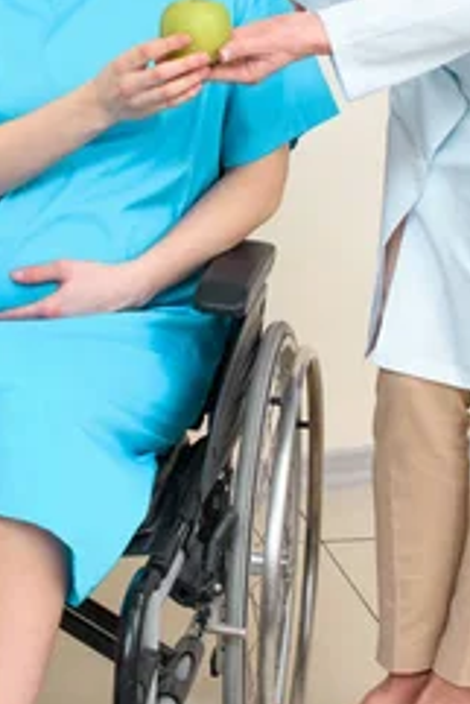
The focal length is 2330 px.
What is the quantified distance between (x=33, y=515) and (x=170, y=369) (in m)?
0.26

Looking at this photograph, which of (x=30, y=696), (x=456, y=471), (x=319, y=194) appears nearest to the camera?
(x=30, y=696)

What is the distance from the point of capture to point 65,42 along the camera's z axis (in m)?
2.37

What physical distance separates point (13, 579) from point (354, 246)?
1.29 m

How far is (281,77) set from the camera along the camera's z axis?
2.40 meters

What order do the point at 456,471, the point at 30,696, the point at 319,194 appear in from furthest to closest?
the point at 319,194
the point at 456,471
the point at 30,696

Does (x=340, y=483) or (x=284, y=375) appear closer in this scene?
(x=284, y=375)

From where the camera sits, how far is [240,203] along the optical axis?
239 cm

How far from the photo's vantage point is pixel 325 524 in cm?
327

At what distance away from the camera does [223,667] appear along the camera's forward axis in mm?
2267

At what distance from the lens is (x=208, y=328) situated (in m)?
2.39

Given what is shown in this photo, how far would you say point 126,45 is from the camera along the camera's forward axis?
2.37 meters

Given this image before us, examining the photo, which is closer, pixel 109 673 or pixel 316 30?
pixel 316 30

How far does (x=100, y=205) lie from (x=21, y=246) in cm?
9

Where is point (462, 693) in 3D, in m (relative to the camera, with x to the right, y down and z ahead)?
(0.25, 0.38, 2.62)

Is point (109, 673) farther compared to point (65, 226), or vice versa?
point (109, 673)

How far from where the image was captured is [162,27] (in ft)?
7.21

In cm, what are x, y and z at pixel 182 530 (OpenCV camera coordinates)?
(-5, 17, 220)

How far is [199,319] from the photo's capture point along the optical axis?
237 cm

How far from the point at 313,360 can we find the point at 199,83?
1.45 ft

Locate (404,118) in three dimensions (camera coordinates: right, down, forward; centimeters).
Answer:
(18, -25, 246)

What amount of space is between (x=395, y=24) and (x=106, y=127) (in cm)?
30

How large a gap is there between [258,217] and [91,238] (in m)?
0.18
